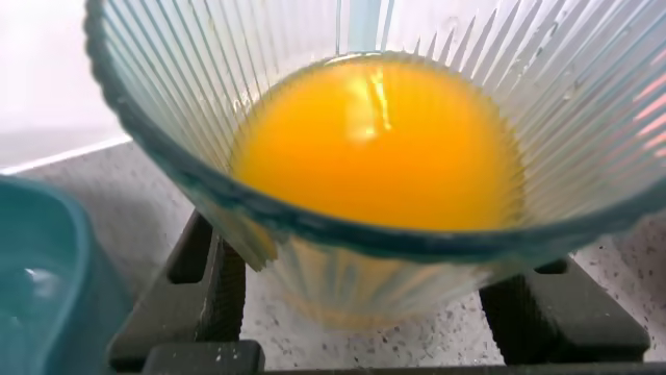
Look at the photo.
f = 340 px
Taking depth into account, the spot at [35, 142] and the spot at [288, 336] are 11.5 inches apart.
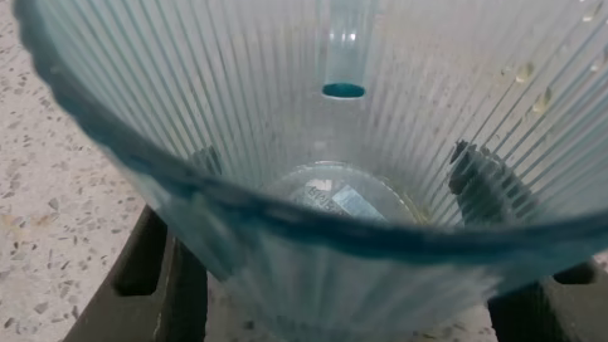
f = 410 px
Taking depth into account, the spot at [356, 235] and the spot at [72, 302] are 5.0 inches apart.
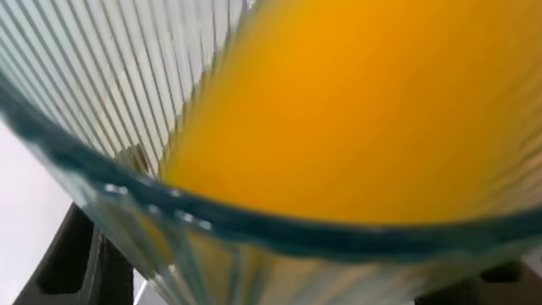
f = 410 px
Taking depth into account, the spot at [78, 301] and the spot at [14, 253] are 13.7 inches apart.
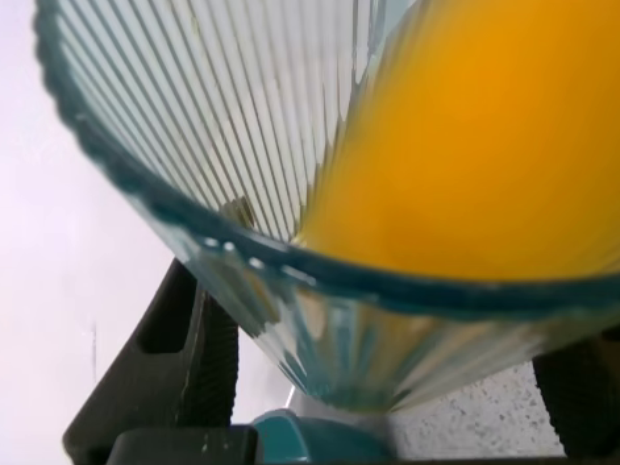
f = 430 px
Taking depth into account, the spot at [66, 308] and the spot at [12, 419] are 5.7 inches apart.
